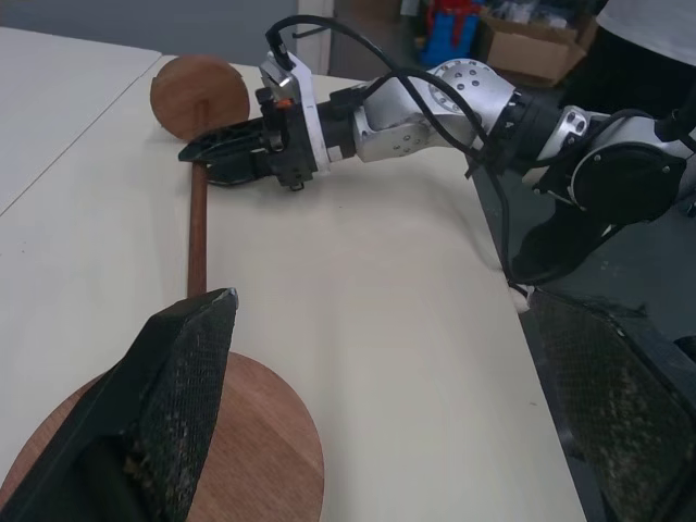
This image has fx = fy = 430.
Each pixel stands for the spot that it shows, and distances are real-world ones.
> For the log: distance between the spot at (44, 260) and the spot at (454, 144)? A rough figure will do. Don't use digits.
thirty centimetres
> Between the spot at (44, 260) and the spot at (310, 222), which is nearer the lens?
the spot at (44, 260)
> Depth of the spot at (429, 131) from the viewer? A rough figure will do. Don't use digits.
thirty-three centimetres
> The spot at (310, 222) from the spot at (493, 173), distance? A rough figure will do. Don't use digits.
fifteen centimetres
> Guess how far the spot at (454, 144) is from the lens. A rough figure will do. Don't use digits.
thirty-three centimetres
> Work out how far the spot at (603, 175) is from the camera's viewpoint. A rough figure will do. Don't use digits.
thirty centimetres
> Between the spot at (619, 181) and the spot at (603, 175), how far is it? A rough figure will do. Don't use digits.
one centimetre
